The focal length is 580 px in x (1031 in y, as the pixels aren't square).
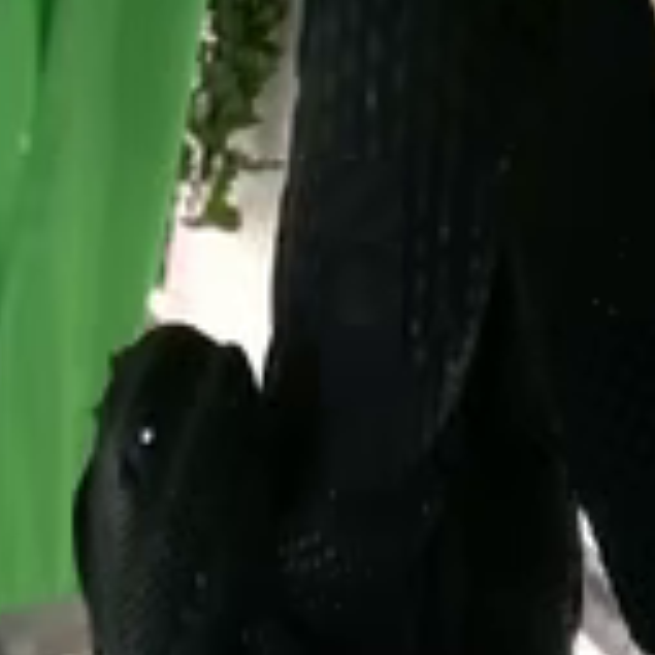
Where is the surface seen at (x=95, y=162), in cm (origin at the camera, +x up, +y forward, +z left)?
(18.7, 119.3, 47.1)

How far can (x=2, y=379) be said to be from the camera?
1.189m

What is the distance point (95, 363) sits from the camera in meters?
1.301

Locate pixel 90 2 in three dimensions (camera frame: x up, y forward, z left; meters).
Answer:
(0.341, 1.112, 0.445)

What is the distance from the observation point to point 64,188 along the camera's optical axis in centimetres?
116.9

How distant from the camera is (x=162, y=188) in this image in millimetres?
1300

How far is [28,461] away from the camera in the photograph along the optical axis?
4.145 feet

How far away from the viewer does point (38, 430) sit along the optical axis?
4.138ft

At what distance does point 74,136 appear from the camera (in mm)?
1156

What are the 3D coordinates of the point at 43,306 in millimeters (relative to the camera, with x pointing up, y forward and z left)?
(23, 1202, 587)

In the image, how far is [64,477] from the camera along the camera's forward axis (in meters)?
1.321

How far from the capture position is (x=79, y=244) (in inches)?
47.96
